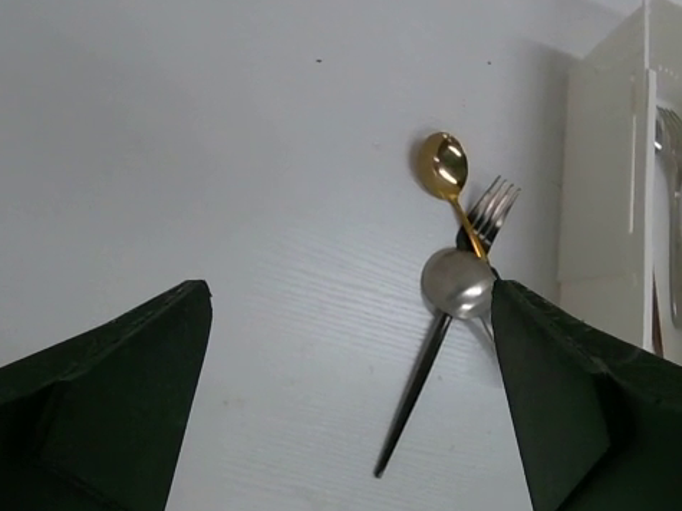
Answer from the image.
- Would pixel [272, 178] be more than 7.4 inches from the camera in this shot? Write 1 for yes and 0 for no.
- 1
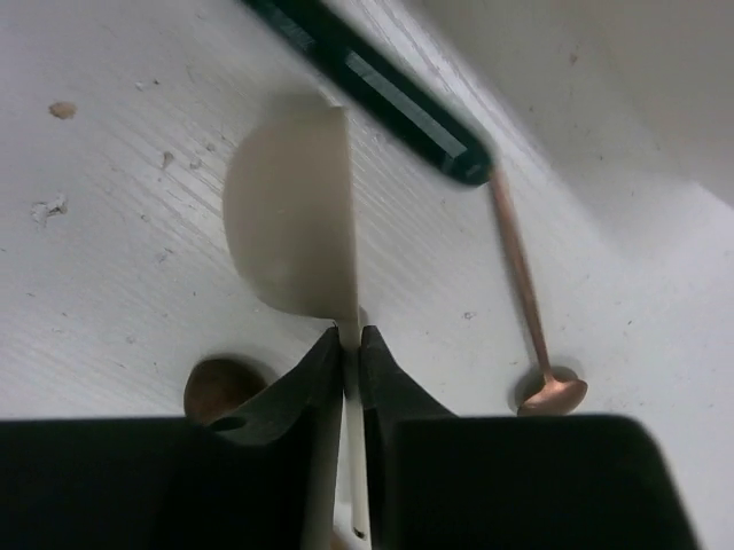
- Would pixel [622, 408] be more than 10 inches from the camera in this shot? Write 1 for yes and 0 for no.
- 0
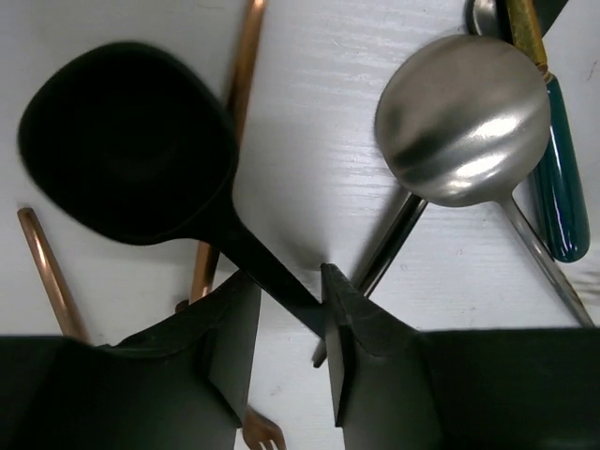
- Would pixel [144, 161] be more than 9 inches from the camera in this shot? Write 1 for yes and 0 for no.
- 0
